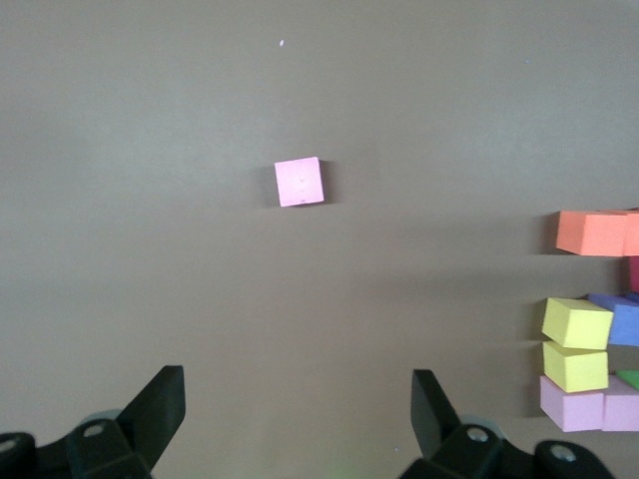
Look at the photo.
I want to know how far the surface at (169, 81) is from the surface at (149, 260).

Roughly 11 inches.

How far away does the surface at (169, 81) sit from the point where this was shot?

23 inches or so.

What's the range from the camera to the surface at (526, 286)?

The depth is 24 inches.

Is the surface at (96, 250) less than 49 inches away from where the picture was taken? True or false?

True.

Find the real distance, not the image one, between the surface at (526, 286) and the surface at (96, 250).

About 27 inches, straight-line.

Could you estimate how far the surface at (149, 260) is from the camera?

It's 24 inches away.

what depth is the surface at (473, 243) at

24 inches from the camera.

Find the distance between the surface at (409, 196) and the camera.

About 24 inches from the camera.

